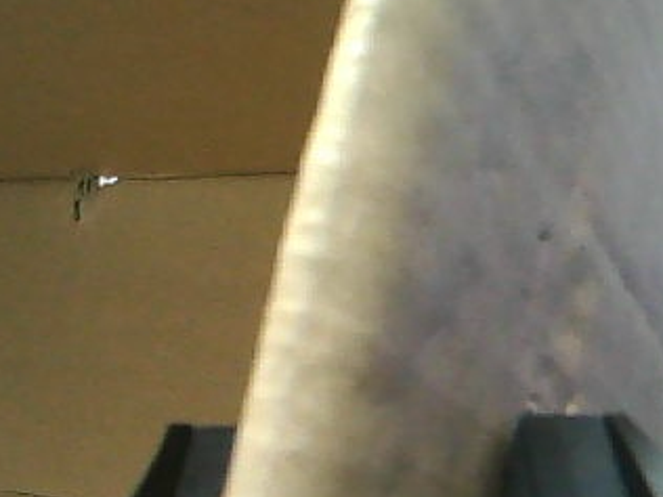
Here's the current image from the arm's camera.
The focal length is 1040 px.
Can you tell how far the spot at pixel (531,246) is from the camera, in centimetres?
11.3 centimetres
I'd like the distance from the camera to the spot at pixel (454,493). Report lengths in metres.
0.094 metres
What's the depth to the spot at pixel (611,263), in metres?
0.153 metres
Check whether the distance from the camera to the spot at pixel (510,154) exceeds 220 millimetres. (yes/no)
no
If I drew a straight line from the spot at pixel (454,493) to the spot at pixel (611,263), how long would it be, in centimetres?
6.9 centimetres
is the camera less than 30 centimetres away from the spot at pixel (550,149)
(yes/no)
yes
